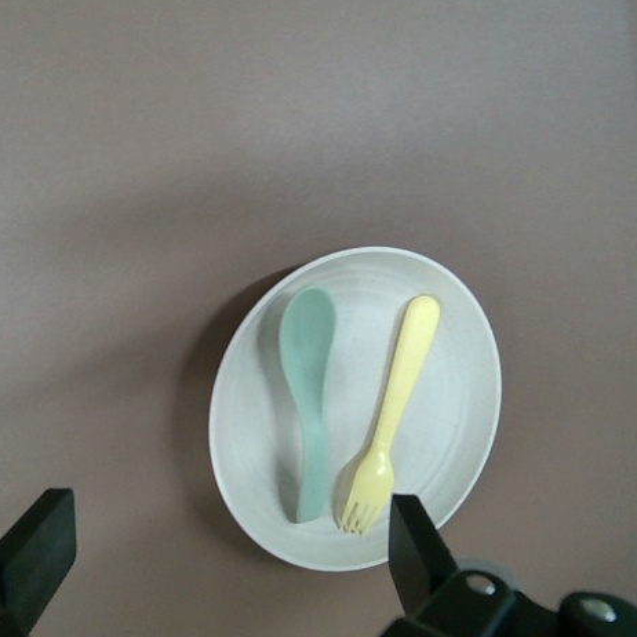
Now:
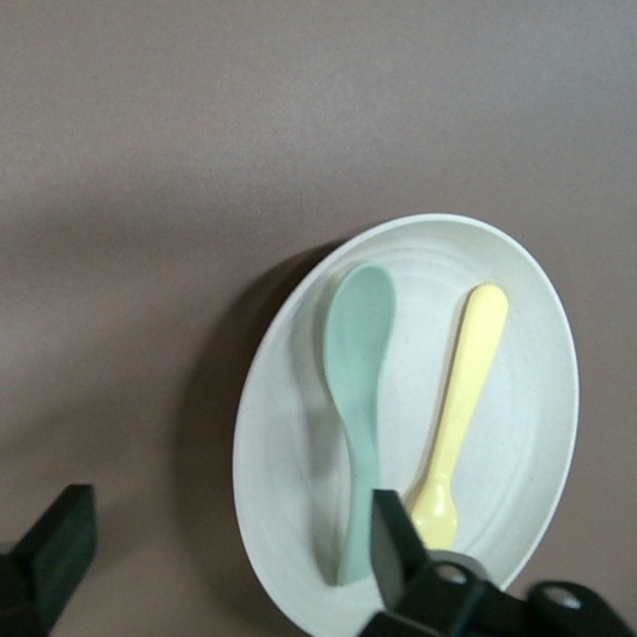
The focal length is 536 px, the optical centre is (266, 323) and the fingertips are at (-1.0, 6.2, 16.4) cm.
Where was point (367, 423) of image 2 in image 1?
[316, 405]
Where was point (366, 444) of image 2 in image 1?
[314, 421]
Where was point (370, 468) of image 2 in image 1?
[317, 438]
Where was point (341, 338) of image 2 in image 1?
[293, 340]
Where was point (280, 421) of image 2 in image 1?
[248, 398]
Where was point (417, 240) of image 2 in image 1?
[359, 265]
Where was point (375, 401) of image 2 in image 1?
[322, 389]
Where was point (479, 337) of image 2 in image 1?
[416, 337]
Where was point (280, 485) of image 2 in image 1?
[250, 445]
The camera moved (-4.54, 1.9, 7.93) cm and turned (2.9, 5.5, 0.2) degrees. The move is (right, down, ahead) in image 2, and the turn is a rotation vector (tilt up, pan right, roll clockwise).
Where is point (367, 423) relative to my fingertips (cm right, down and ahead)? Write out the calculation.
Same point in image 1: (316, 405)
Lens distortion: small
Without the rotation = (316, 405) rotated by (-2.9, -5.5, -0.2) degrees = (265, 433)
Shift in x = 265 - 367 = -102 px
Pixels from centre = 265 - 266 = -1 px
Depth = (focal length · move right - pixels from centre · move ahead) / shift = (536 · (-4.54) - (-1) · 7.93) / (-102) = (-2433.44 - (-7.93)) / (-102) = -2425.51 / (-102) = 23.8 cm
Right of the camera = (x - centre x) · depth / focal length = (367 - 266) · 23.8 / 536 = 4.5 cm
Down from the camera = (y - centre y) · depth / focal length = (423 - 323) · 23.8 / 536 = 4.4 cm
Offset = (right, down, depth) - fingertips = (4.5, 4.4, 23.8) - (-1.0, 6.2, 16.4) = (5.5, -1.8, 7.4) cm
Between the fingers? no
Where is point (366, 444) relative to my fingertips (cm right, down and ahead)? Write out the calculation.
Same point in image 1: (314, 421)
Lens distortion: small
Without the rotation = (314, 421) rotated by (-2.9, -5.5, -0.2) degrees = (263, 449)
Shift in x = 263 - 366 = -103 px
Pixels from centre = 263 - 266 = -3 px
Depth = (focal length · move right - pixels from centre · move ahead) / shift = (536 · (-4.54) - (-3) · 7.93) / (-103) = (-2433.44 - (-23.79)) / (-103) = -2409.65 / (-103) = 23.4 cm
Right of the camera = (x - centre x) · depth / focal length = (366 - 266) · 23.4 / 536 = 4.4 cm
Down from the camera = (y - centre y) · depth / focal length = (444 - 323) · 23.4 / 536 = 5.3 cm
Offset = (right, down, depth) - fingertips = (4.4, 5.3, 23.4) - (-1.0, 6.2, 16.4) = (5.4, -0.9, 7.0) cm
Between the fingers? no
